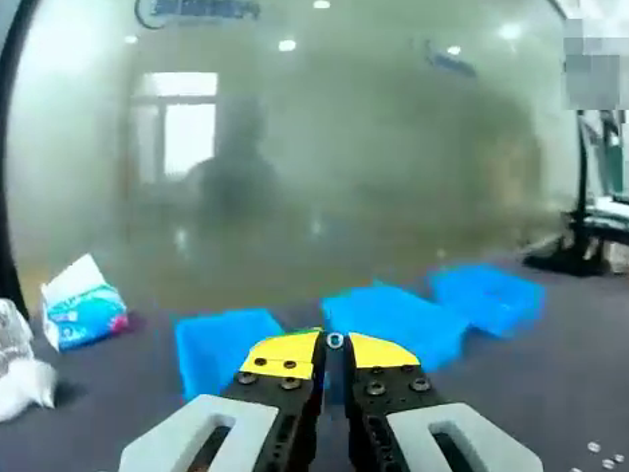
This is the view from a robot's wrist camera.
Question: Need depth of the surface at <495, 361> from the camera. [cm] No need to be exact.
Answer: 27

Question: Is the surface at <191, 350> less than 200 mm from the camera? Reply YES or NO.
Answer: NO

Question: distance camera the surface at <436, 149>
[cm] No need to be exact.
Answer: 59

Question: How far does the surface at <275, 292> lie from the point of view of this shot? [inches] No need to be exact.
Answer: 20

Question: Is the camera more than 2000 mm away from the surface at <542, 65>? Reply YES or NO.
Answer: NO

